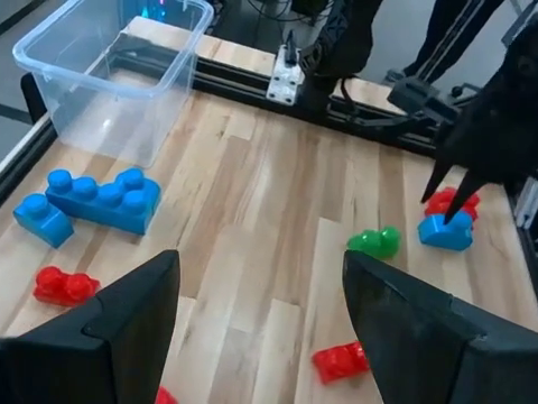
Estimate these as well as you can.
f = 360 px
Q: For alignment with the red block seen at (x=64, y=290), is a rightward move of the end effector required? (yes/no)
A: No.
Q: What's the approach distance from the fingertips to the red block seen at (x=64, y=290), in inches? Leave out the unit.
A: 9.2
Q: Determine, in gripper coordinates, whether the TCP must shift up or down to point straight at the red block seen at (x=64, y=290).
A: down
